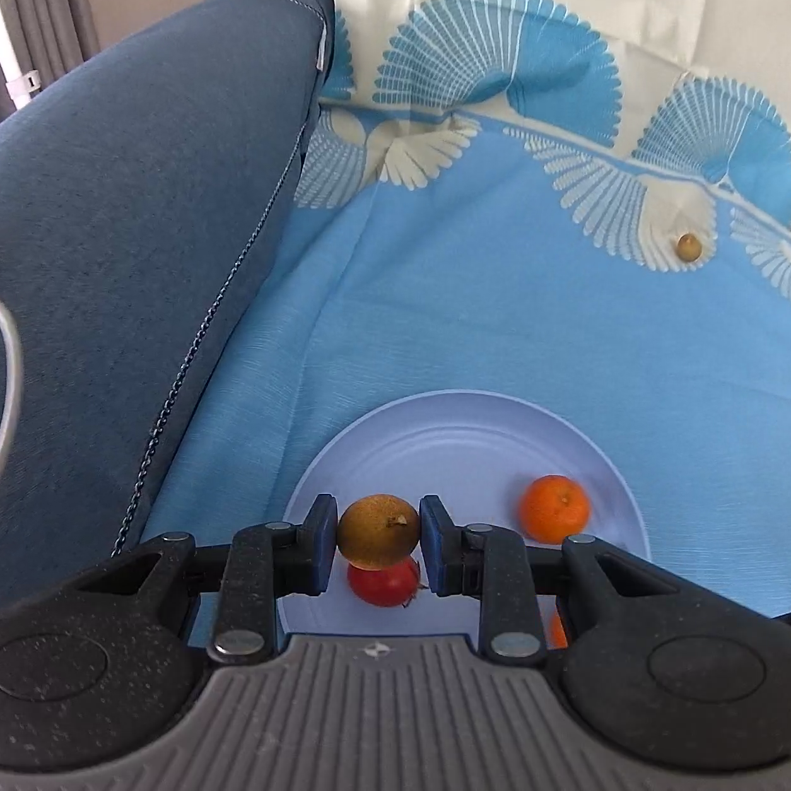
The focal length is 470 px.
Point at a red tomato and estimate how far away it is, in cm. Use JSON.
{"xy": [388, 587], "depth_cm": 20.0}
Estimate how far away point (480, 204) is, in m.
0.348
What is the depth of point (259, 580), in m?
0.078
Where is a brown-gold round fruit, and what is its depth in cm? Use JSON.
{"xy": [378, 530], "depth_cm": 12.8}
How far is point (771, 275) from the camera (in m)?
0.373
